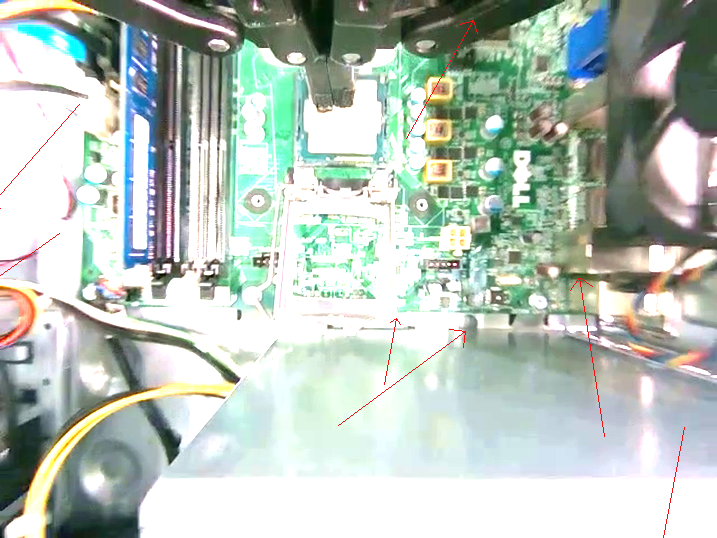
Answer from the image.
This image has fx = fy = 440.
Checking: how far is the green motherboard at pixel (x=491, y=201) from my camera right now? Looking through the camera, the green motherboard at pixel (x=491, y=201) is about 19.8 cm away.
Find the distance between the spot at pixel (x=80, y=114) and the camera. From the lens, the spot at pixel (x=80, y=114) is about 17.5 cm away.
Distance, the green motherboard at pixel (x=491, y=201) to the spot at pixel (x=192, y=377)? A string stretched from the green motherboard at pixel (x=491, y=201) to the spot at pixel (x=192, y=377) would measure 16.3 cm.
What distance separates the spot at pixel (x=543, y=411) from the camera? The spot at pixel (x=543, y=411) lies at roughly 9.8 cm from the camera.
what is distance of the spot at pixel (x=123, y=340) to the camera The spot at pixel (x=123, y=340) is at a depth of 21.1 cm.
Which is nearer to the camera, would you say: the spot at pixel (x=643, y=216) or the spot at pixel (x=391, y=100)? Weighing the spot at pixel (x=643, y=216) against the spot at pixel (x=391, y=100) for camera distance, the nearer is the spot at pixel (x=643, y=216).
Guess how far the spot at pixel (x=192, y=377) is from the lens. From the lens, the spot at pixel (x=192, y=377) is about 21.2 cm away.
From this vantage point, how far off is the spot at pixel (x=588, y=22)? Seen from the camera, the spot at pixel (x=588, y=22) lies at a depth of 19.0 cm.
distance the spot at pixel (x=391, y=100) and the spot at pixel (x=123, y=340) The Euclidean distance from the spot at pixel (x=391, y=100) to the spot at pixel (x=123, y=340) measures 17.0 cm.
